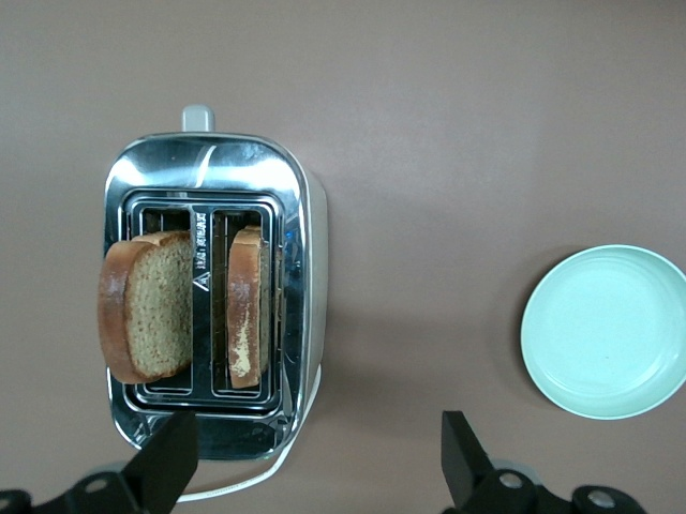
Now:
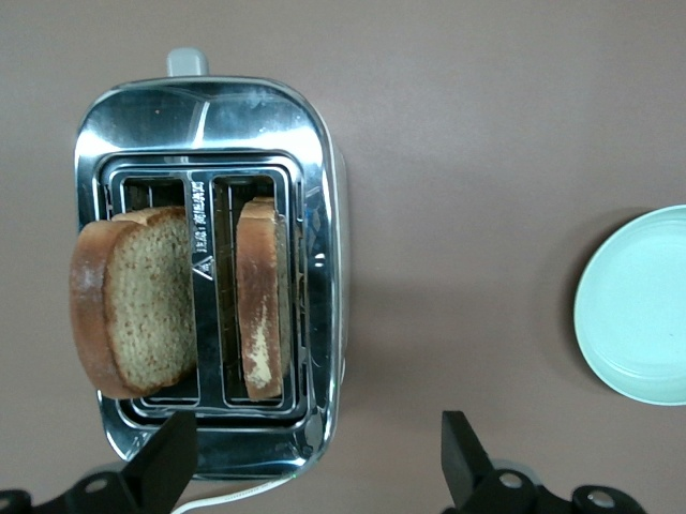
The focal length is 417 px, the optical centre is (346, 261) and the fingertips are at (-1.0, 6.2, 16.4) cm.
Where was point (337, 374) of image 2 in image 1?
[305, 372]
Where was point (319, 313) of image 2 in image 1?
[293, 321]
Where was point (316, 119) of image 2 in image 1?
[296, 168]
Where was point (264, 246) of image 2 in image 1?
[249, 266]
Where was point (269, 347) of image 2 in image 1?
[250, 343]
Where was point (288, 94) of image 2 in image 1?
[276, 149]
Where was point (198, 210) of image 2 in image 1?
[200, 235]
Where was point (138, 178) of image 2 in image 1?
[154, 208]
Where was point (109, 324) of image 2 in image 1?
[127, 322]
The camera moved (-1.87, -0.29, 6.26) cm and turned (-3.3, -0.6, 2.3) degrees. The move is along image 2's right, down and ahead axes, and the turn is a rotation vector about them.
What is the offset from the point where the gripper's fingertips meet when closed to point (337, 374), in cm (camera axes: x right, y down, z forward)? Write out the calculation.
In image 1: (305, 372)
Lens distortion: small
Corrected for the turn = (305, 372) rotated by (3.3, 0.6, -2.3) degrees = (314, 348)
Shift in y = 348 - 374 = -26 px
Pixels from centre = 348 - 261 = 87 px
Depth = (focal length · move down - pixels from centre · move ahead) / shift = (417 · (-0.29) - 87 · 6.26) / (-26) = (-120.93 - 544.62) / (-26) = -665.55 / (-26) = 25.6 cm
Right of the camera = (x - centre x) · depth / focal length = (337 - 346) · 25.6 / 417 = -0.6 cm
Down from the camera = (y - centre y) · depth / focal length = (374 - 261) · 25.6 / 417 = 6.9 cm
Offset = (right, down, depth) - fingertips = (-0.6, 6.9, 25.6) - (-1.0, 6.2, 16.4) = (0.4, 0.7, 9.2) cm
Would the fingertips close on that exact spot? no
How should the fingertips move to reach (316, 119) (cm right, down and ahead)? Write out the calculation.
In image 1: (296, 168)
Lens distortion: small
Corrected for the turn = (296, 168) rotated by (3.3, 0.6, -2.3) degrees = (296, 145)
Shift in y = 145 - 119 = 26 px
Pixels from centre = 145 - 261 = -116 px
Depth = (focal length · move down - pixels from centre · move ahead) / shift = (417 · (-0.29) - (-116) · 6.26) / 26 = (-120.93 - (-726.16)) / 26 = 605.23 / 26 = 23.3 cm
Right of the camera = (x - centre x) · depth / focal length = (316 - 346) · 23.3 / 417 = -1.7 cm
Down from the camera = (y - centre y) · depth / focal length = (119 - 261) · 23.3 / 417 = -7.9 cm
Offset = (right, down, depth) - fingertips = (-1.7, -7.9, 23.3) - (-1.0, 6.2, 16.4) = (-0.7, -14.1, 6.9) cm
Would the fingertips close on that exact spot? no
